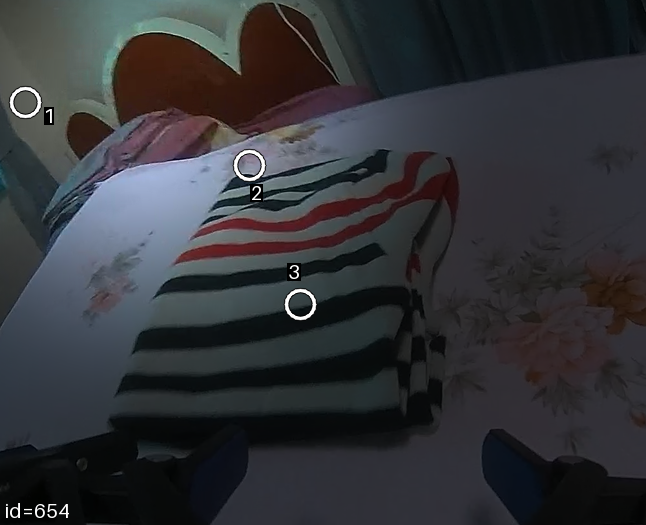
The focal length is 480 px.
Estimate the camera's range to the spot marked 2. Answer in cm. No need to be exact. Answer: 60 cm
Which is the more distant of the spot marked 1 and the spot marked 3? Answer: the spot marked 1
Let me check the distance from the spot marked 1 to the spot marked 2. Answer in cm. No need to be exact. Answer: 197 cm
